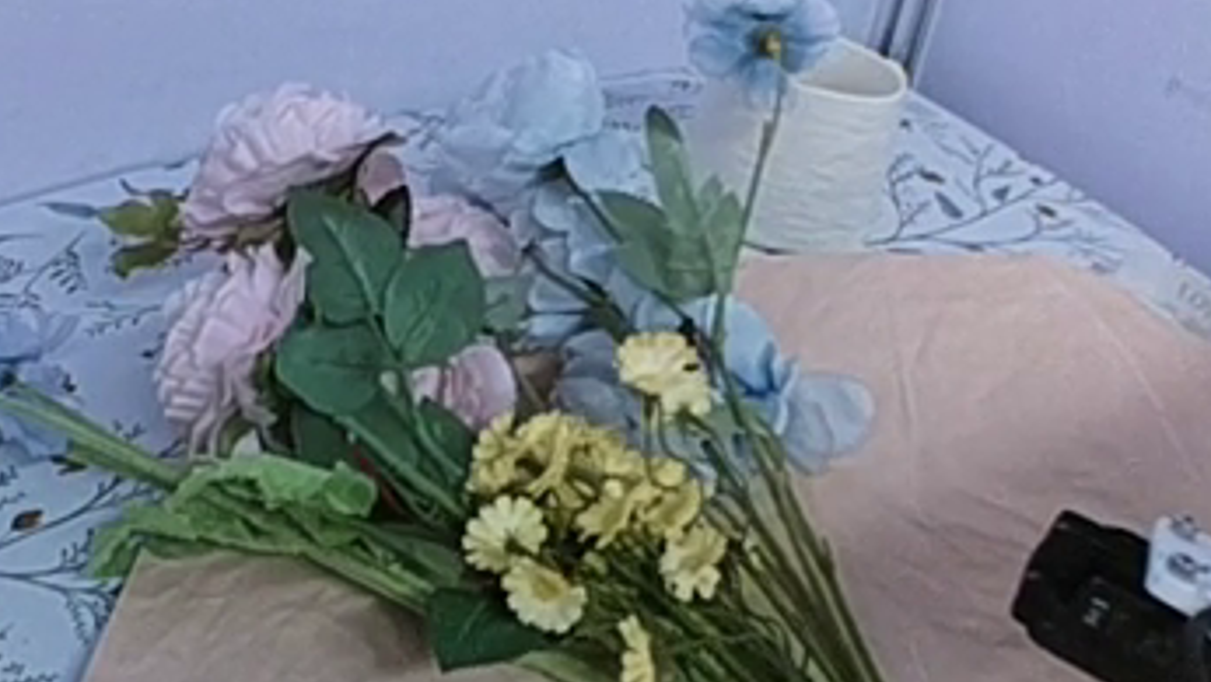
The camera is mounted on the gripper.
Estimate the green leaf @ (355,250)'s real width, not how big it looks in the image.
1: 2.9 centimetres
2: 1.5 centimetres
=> 1
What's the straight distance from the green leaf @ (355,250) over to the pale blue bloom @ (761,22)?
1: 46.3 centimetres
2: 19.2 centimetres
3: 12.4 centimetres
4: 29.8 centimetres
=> 2
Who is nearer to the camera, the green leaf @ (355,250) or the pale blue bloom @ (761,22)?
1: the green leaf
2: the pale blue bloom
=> 1
